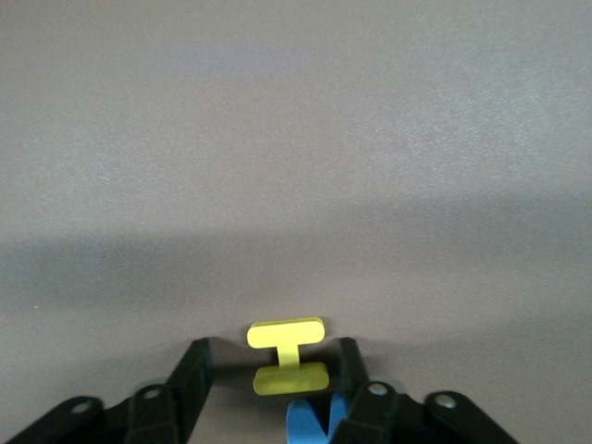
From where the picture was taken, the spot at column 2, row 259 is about 0.155 m away.
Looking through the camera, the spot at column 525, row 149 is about 0.147 m away.
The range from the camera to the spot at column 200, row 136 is 0.149 m.
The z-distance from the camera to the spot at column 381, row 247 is 0.151 m.
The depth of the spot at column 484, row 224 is 0.149 m.
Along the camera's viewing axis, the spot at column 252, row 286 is 0.153 m out.
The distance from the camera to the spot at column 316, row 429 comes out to 0.148 m.
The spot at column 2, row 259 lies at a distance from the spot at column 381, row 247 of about 0.164 m.
